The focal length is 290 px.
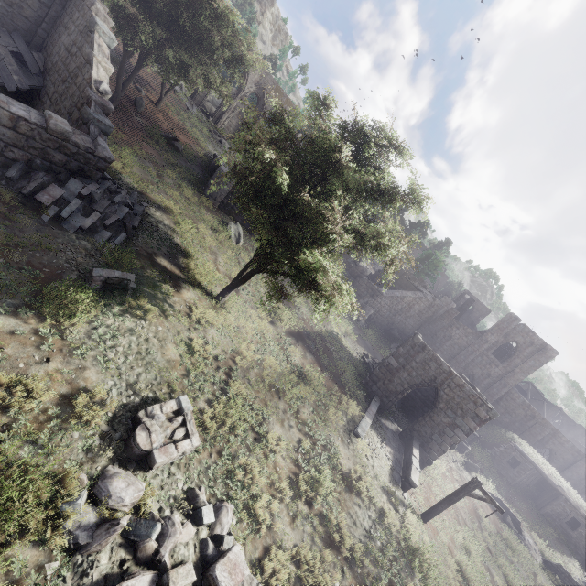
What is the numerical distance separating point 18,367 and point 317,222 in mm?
8164

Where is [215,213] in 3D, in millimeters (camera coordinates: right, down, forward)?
(-5599, -5731, 21203)

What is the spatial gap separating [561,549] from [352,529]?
83.3ft

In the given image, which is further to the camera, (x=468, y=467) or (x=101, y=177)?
(x=468, y=467)

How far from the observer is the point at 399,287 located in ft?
139

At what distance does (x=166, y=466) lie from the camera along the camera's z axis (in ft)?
23.4

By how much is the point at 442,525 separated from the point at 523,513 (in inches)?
581

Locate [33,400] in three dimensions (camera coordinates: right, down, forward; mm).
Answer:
(-5430, 2250, 6129)

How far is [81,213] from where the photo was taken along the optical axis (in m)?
10.5

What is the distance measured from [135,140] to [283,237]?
15092 millimetres

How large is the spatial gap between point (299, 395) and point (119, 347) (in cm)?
788

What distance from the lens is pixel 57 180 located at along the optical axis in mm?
10281

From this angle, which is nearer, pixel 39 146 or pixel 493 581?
pixel 39 146

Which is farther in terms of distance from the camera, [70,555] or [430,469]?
[430,469]

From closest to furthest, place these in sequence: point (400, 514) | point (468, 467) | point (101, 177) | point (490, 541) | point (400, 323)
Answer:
1. point (101, 177)
2. point (400, 514)
3. point (490, 541)
4. point (468, 467)
5. point (400, 323)

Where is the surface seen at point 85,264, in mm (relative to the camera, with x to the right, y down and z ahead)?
(-6746, -938, 9531)

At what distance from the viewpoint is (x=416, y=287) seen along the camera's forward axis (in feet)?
122

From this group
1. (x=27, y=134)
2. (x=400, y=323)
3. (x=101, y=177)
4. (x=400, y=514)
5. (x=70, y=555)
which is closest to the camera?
(x=70, y=555)

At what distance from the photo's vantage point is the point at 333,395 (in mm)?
14852

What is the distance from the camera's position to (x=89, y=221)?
10391 millimetres

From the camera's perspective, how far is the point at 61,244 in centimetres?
937

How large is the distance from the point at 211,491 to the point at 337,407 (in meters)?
7.97

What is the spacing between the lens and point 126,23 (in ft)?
49.3
